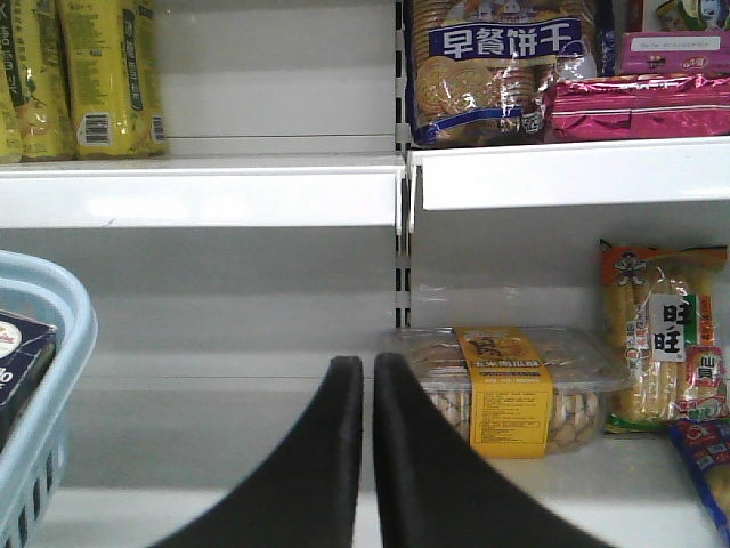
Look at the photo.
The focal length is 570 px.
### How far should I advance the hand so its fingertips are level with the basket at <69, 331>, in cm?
16.5cm.

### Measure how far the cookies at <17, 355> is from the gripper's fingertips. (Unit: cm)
About 21.8cm.

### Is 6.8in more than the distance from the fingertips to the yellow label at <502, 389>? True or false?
false

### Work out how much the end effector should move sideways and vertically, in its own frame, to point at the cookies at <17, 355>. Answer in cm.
The gripper should go 15.9cm to the left and 6.8cm down.

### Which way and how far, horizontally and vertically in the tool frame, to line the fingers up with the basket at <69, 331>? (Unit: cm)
The sideways and vertical offset from the gripper's axis to the basket at <69, 331> is 15.2cm to the left and 7.4cm down.

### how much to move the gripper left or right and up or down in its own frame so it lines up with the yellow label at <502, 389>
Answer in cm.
Move 12.7cm to the right and 22.3cm down.

